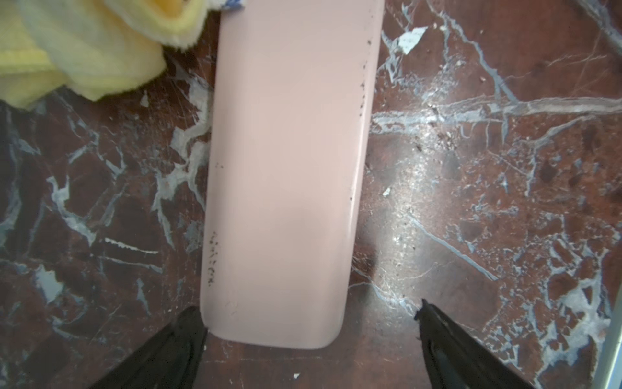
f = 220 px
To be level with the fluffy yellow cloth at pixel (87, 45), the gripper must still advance 33 mm.
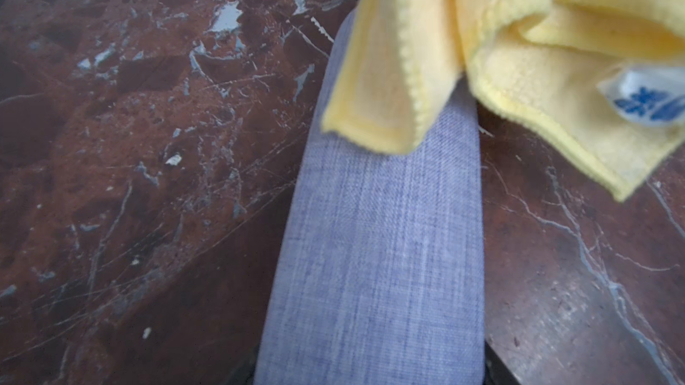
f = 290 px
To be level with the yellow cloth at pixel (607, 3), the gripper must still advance 11 mm.
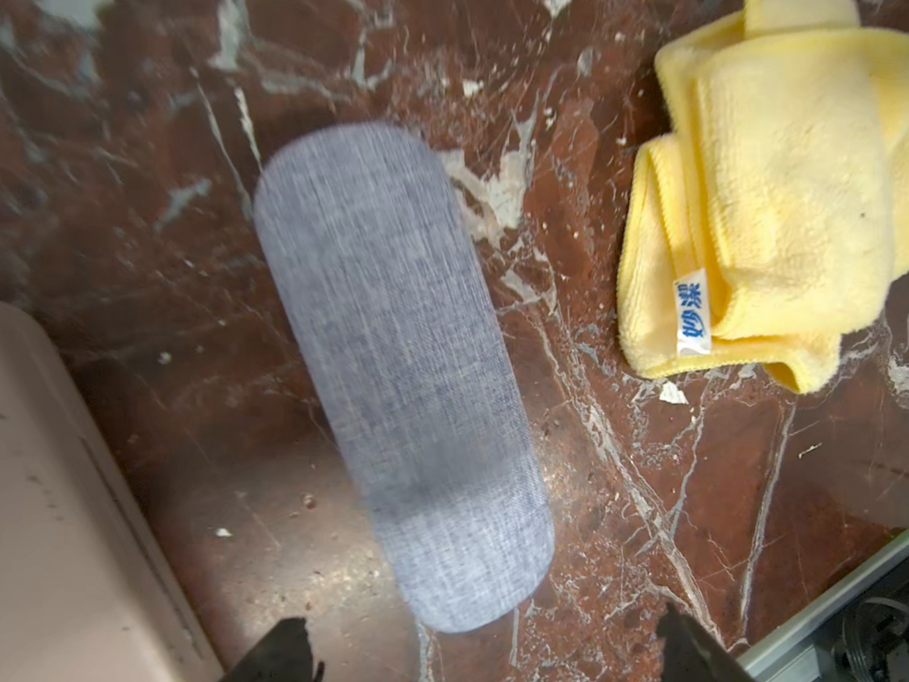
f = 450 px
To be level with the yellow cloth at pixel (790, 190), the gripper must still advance 111 mm.
